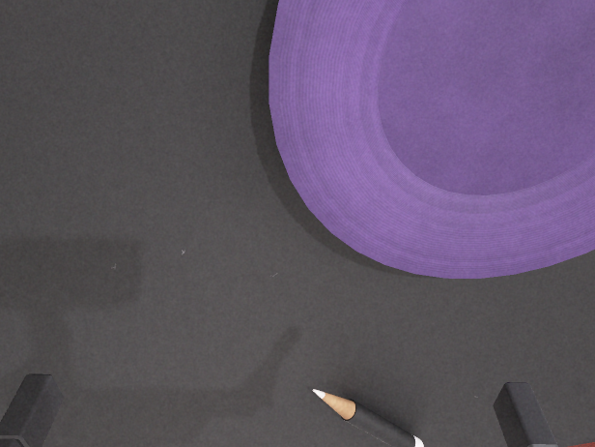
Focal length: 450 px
The spot at pixel (108,398) sits 0.275 metres from the camera.
The vector from the plate at (446,125) to the marker at (374,424) has a length of 0.200 metres.
In camera coordinates, the plate at (446,125) has a depth of 0.167 metres.
Taking depth into account, the spot at pixel (108,398) and the spot at pixel (278,210) are 0.177 metres apart.
The marker at (374,424) lies at roughly 0.282 metres from the camera.
Measured point to point, the spot at pixel (308,192) and the spot at pixel (153,0) are 0.083 metres apart.
The spot at pixel (299,402) lies at roughly 0.285 metres from the camera.
Of the pair the spot at pixel (241,361) and the spot at pixel (100,33), the one farther out is the spot at pixel (241,361).
